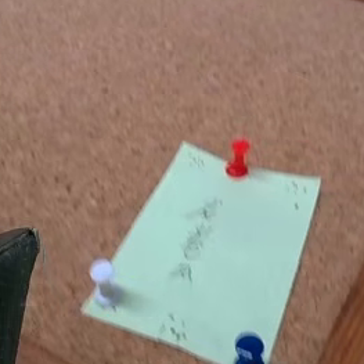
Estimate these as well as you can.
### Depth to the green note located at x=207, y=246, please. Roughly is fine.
0.16 m

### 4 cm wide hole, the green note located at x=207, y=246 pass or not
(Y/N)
N

